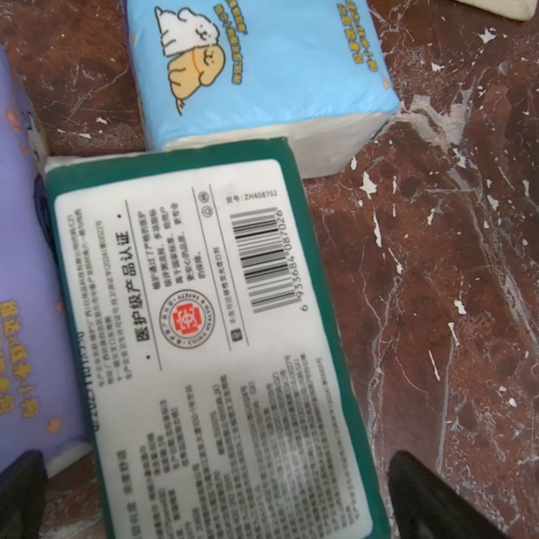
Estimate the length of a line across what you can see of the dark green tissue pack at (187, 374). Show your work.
Real span: about 8.3 cm
Edge pixels: (83, 395), (341, 345)
Span in pixels = sqrt((341 - 83)^2 + (395 - 345)^2) = 263 px
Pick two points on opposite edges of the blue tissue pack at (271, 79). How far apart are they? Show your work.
Real span: about 10.0 cm
Edge pixels: (134, 79), (391, 79)
Span in pixels = 391 - 134 = 257 px
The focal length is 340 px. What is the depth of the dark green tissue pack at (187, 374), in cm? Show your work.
Distance = focal length * real span / span in pixels = 340 * 8.3 / 263 = 10.7 cm
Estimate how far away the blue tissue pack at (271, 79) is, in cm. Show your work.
Distance = focal length * real span / span in pixels = 340 * 10.0 / 257 = 13.2 cm
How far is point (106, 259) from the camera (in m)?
0.104
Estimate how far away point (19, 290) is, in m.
0.101
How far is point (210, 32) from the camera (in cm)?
12.2
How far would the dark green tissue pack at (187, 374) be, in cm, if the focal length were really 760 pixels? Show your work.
Distance = focal length * real span / span in pixels = 760 * 8.3 / 263 = 24.0 cm
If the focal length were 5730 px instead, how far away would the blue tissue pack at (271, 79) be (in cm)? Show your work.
Distance = focal length * real span / span in pixels = 5730 * 10.0 / 257 = 223.0 cm
